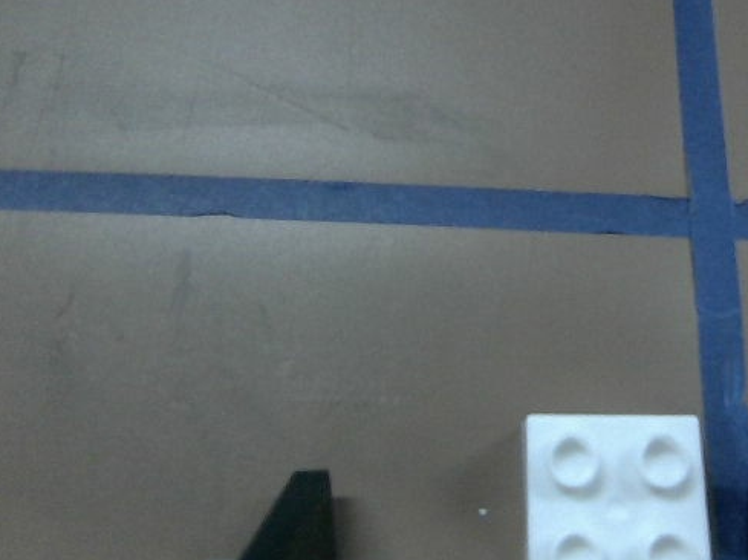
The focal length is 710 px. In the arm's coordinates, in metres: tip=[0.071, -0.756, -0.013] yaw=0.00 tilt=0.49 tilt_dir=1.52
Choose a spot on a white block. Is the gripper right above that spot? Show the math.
White block: at (617, 491)
Spot straight below the gripper: (534, 487)
Offset right in the picture ≈ 0.012 m
Offset up in the picture ≈ -0.002 m
Picture right, in the arm's axes = (cos(yaw), sin(yaw)) = (cos(0.00), sin(0.00)) = (1.000, 0.000)
Picture up, in the arm's axes = (-sin(yaw), cos(yaw)) = (0.000, 1.000)
Move = offset right * picture right + offset up * picture up = 0.012 * (1.000, 0.000) + (-0.002) * (0.000, 1.000) = (0.012, -0.002) m
Target = tip + move = (0.071, -0.756) + (0.012, -0.002) = (0.083, -0.758) m
Distance to move = sqrt(0.012^2 + (-0.002)^2) = 0.012 m
Lined up (within 0.02 m)? 0.012 < 0.02, so yes
